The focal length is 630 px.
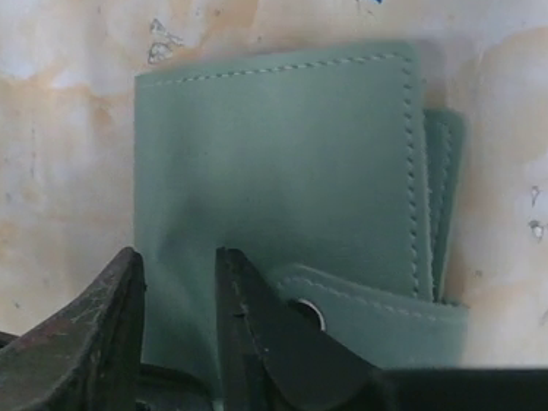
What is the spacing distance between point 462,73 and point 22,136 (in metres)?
0.131

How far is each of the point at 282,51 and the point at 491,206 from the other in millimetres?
60

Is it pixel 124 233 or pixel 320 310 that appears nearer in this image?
pixel 320 310

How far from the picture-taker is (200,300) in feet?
0.512

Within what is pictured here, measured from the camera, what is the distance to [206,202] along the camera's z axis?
0.153m

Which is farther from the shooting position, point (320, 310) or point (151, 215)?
point (151, 215)

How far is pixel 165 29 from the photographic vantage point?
0.167 metres

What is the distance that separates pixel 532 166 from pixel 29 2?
0.147m

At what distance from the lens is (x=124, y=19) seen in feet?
0.564

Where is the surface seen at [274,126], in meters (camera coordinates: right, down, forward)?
(0.000, -0.018, 0.143)

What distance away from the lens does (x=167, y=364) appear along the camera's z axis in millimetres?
163

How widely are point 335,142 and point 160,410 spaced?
72mm

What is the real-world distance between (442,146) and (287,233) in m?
0.038

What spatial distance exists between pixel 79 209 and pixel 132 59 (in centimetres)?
4.9

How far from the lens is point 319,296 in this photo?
140 mm

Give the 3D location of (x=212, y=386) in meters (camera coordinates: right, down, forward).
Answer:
(-0.015, 0.044, 0.156)

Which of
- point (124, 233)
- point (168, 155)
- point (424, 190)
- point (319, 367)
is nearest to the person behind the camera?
point (319, 367)

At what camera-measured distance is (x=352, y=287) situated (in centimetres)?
13.8

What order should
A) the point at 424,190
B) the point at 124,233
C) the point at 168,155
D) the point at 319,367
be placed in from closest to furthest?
the point at 319,367
the point at 424,190
the point at 168,155
the point at 124,233

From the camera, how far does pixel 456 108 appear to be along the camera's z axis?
5.56 inches

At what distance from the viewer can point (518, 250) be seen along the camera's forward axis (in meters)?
0.140

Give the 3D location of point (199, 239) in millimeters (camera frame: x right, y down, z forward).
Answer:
(-19, 8, 155)
